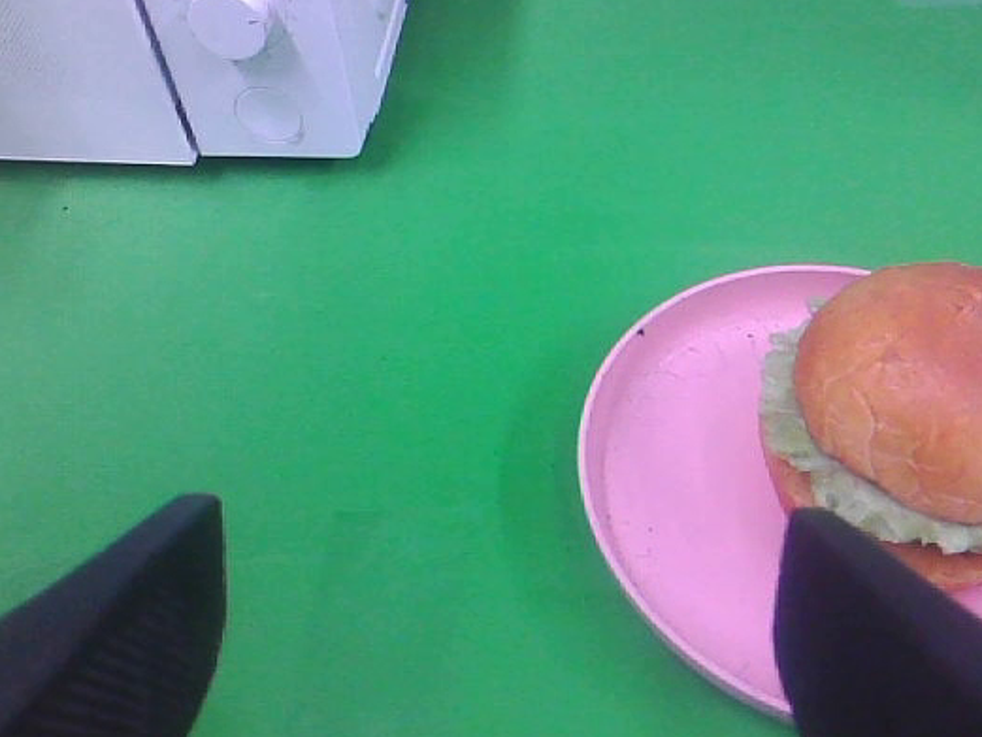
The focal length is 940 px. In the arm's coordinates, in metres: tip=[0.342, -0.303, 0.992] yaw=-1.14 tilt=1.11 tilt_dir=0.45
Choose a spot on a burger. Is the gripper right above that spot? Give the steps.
Burger: pixel (941, 413)
Going straight down, the gripper lands: below the picture
Error right in the picture ≈ 0.136 m
Error up in the picture ≈ 0.124 m
Picture right, in the arm's axes = (cos(yaw), sin(yaw)) = (cos(-1.14), sin(-1.14)) = (0.418, -0.909)
Picture up, in the arm's axes = (-sin(yaw), cos(yaw)) = (0.909, 0.418)
Move = error right · picture right + error up · picture up = 0.136 · (0.418, -0.909) + 0.124 · (0.909, 0.418) = (0.170, -0.072) m
Goal = tip + move = (0.342, -0.303) + (0.170, -0.072) = (0.512, -0.375) m
Length of the move = √(0.170² + (-0.072)²) = 0.185 m
Lined up (within 0.02 m)? 0.185 ≥ 0.02, so no
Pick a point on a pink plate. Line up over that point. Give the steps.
Pink plate: pixel (681, 468)
Going straight down, the gripper lands: below the picture
Error right in the picture ≈ 0.068 m
Error up in the picture ≈ 0.164 m
Picture right, in the arm's axes = (cos(yaw), sin(yaw)) = (cos(-1.14), sin(-1.14)) = (0.418, -0.909)
Picture up, in the arm's axes = (-sin(yaw), cos(yaw)) = (0.909, 0.418)
Move = error right · picture right + error up · picture up = 0.068 · (0.418, -0.909) + 0.164 · (0.909, 0.418) = (0.178, 0.007) m
Goal = tip + move = (0.342, -0.303) + (0.178, 0.007) = (0.520, -0.296) m
Length of the move = √(0.178² + 0.007²) = 0.178 m
Lined up to begin with (within 0.02 m)? 0.178 ≥ 0.02, so no
